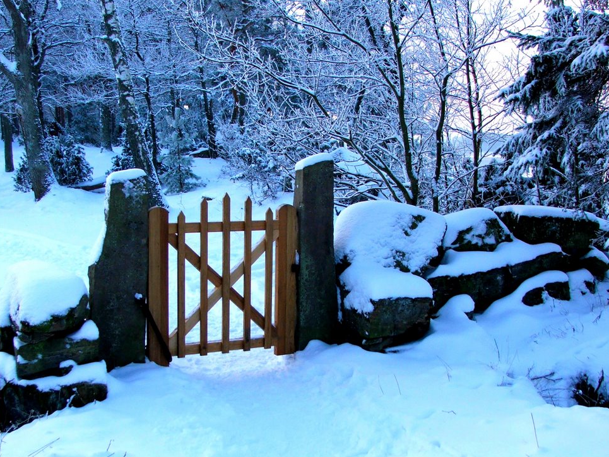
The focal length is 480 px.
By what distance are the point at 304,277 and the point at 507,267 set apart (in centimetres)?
242

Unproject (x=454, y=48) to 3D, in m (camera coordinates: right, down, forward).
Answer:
(2.12, -2.54, 6.70)

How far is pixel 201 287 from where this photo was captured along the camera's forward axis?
427 centimetres

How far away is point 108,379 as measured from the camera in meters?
3.71

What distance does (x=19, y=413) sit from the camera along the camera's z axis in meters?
3.41

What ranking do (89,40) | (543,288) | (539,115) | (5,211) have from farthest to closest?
(89,40), (5,211), (539,115), (543,288)

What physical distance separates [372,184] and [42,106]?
2003cm

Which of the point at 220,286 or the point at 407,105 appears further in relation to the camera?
the point at 407,105

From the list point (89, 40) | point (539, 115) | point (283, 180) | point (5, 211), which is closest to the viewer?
point (539, 115)

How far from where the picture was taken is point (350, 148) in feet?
26.1

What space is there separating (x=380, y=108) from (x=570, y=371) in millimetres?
5466

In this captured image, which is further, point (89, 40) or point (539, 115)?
point (89, 40)

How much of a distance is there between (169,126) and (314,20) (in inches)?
502

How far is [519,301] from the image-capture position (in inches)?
208

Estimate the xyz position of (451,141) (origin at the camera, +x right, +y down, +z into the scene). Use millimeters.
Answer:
(2658, -1579, 8581)

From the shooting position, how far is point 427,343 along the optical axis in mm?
4483

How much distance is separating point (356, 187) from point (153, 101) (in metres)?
19.6

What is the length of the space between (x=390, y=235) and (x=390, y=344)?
44.5 inches

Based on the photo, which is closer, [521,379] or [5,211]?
[521,379]

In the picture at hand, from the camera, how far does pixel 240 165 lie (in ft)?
46.4

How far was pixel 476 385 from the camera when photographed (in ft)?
12.4

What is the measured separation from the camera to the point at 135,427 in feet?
10.5

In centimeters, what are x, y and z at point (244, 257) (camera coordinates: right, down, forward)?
(-56, 27, 441)
